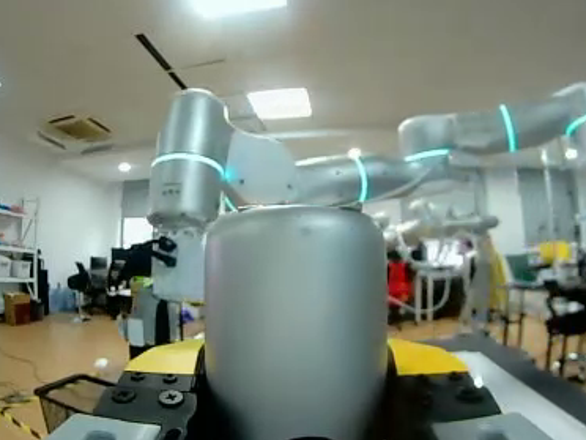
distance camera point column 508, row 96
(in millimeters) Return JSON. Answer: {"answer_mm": 2962}
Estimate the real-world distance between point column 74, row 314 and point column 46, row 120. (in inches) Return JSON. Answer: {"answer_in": 113.0}
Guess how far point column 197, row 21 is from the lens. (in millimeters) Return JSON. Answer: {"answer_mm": 2034}
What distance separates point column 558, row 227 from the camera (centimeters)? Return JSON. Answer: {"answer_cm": 371.6}
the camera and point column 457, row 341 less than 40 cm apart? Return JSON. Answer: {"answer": false}
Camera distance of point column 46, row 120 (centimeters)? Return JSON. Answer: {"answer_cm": 315.7}
